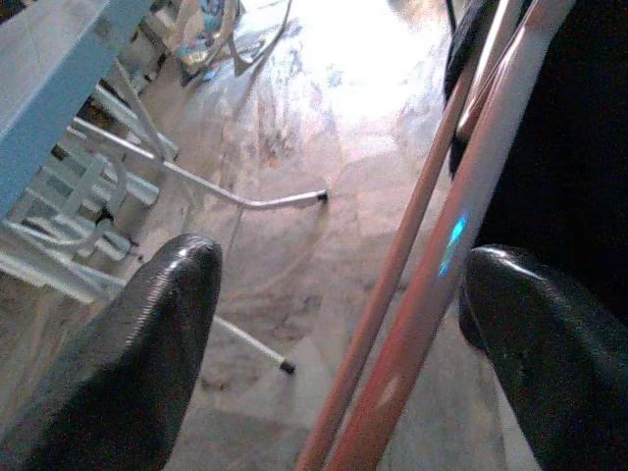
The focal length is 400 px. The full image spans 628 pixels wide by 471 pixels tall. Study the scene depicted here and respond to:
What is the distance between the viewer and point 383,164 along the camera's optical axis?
3.610 ft

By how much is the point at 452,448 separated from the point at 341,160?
0.788 meters

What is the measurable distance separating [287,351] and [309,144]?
666 mm

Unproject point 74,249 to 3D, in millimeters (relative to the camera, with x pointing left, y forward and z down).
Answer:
(500, 818, 36)

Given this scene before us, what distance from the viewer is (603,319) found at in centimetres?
6.5

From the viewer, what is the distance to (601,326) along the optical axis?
6.4cm

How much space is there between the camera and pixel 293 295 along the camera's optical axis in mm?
1022

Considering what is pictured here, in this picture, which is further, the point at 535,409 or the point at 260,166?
the point at 260,166

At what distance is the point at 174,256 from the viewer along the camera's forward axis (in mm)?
81

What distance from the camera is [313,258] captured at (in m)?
1.051

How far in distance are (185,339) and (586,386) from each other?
6.7cm

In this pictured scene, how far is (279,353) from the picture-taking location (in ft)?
3.141

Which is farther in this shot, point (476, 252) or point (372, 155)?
point (372, 155)

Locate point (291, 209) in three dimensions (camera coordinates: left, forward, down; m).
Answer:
(0.074, 1.180, -0.067)

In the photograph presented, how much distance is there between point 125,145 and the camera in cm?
93.1

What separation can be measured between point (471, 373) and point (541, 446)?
752 mm

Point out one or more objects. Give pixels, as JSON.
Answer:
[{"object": "pink rods", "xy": [432, 265]}]

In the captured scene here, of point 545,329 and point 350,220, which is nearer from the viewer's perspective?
point 545,329
